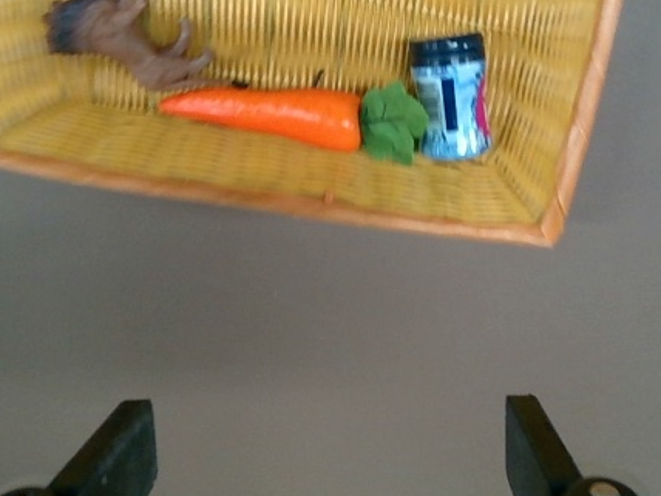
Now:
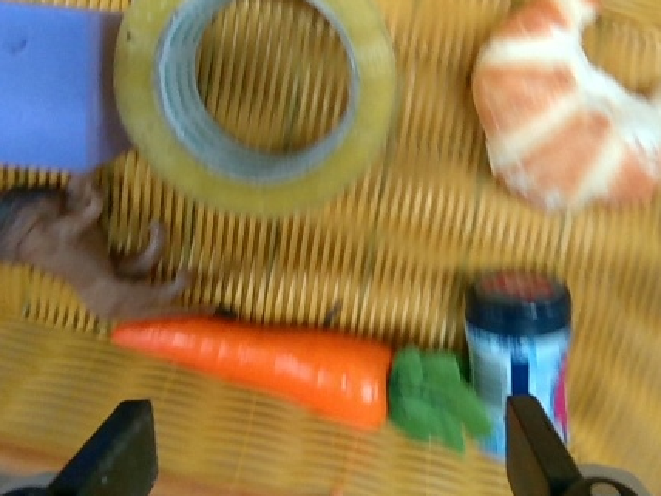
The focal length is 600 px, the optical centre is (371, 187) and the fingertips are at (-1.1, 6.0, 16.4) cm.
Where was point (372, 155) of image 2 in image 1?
out of view
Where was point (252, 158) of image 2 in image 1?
out of view
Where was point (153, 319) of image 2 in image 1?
[187, 90]
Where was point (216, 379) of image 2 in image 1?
[237, 132]
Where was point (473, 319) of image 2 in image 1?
[415, 58]
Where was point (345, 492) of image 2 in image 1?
[334, 193]
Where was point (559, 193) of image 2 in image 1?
out of view
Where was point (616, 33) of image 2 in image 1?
out of view
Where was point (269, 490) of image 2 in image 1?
[281, 193]
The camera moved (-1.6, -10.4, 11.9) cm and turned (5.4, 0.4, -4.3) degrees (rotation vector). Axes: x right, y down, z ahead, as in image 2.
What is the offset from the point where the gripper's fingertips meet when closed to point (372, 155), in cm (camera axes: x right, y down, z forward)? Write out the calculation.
Match in image 1: out of view, so can't triangulate
Depth ≈ 24.2 cm
Right of the camera = (x − centre x) × depth ÷ focal length = (372 − 371) × 24.2 ÷ 600 = 0.0 cm
Down from the camera = (y − centre y) × depth ÷ focal length = (155 − 187) × 24.2 ÷ 600 = -1.3 cm
Offset = (right, down, depth) − fingertips = (0.0, -1.3, 24.2) − (-1.1, 6.0, 16.4) = (1.1, -7.3, 7.8) cm
Between the fingers? no
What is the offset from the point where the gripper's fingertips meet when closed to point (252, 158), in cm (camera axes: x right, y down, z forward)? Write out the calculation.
Match in image 1: out of view, so can't triangulate
Depth ≈ 27.3 cm
Right of the camera = (x − centre x) × depth ÷ focal length = (252 − 371) × 27.3 ÷ 600 = -5.4 cm
Down from the camera = (y − centre y) × depth ÷ focal length = (158 − 187) × 27.3 ÷ 600 = -1.3 cm
Offset = (right, down, depth) − fingertips = (-5.4, -1.3, 27.3) − (-1.1, 6.0, 16.4) = (-4.3, -7.3, 10.9) cm
Between the fingers? no
